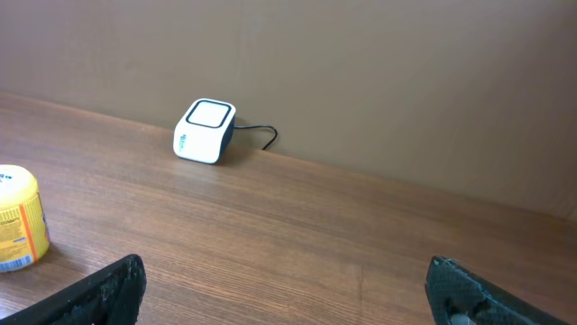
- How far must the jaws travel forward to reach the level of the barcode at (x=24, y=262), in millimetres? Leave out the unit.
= 142
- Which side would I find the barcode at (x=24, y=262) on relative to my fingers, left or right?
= left
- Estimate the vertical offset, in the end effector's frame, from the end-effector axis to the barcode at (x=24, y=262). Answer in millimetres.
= 135 down
